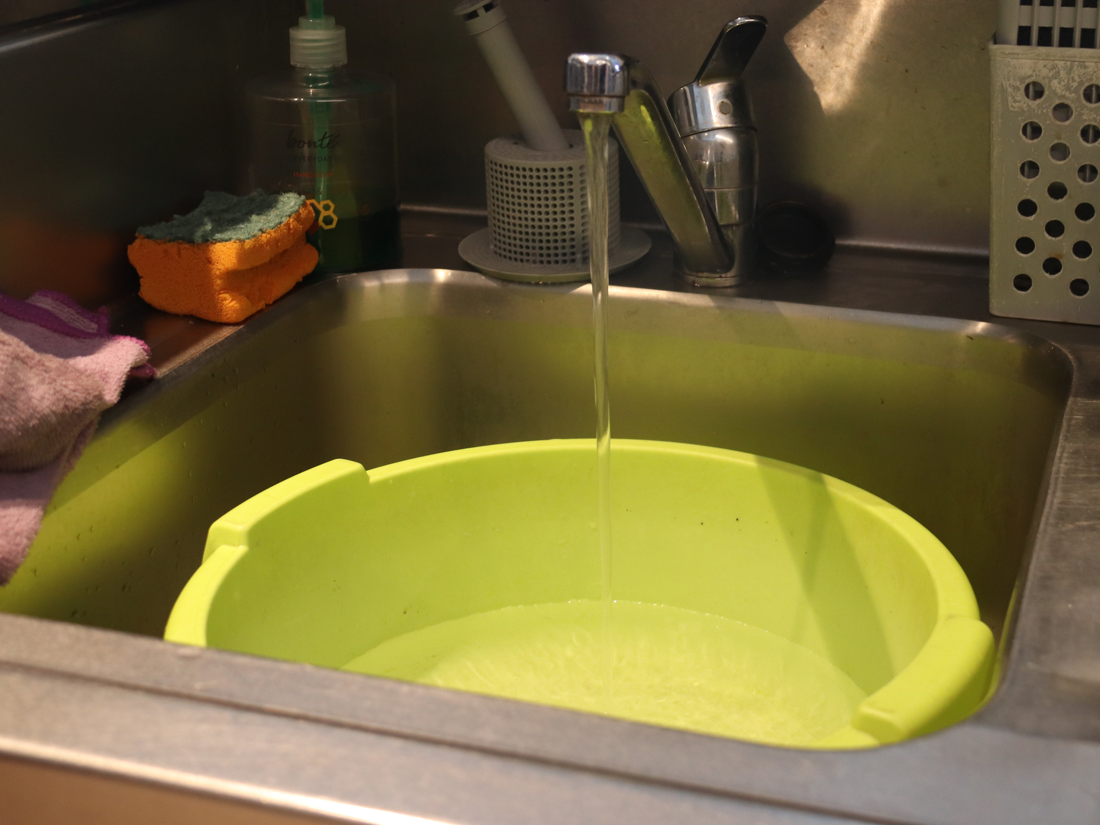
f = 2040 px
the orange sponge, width I'd estimate 3.8in.
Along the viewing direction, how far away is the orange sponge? Estimated at 43.9in.
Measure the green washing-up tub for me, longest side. Best guess, 16.2in.
